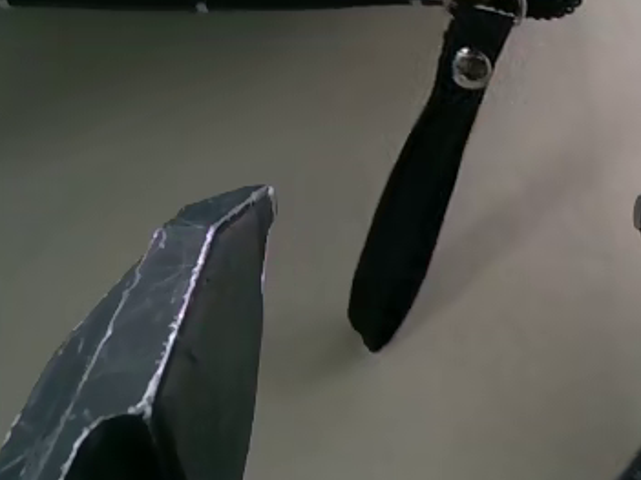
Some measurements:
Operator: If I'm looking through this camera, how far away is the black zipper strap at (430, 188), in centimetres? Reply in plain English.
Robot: In camera coordinates, the black zipper strap at (430, 188) has a depth of 12.4 centimetres.
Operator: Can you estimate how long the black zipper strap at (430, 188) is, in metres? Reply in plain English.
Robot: The real-world length of the black zipper strap at (430, 188) comes to approximately 0.064 metres.
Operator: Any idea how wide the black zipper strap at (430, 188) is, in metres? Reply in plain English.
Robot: To fit around the black zipper strap at (430, 188), the fingers should spread 0.011 metres.
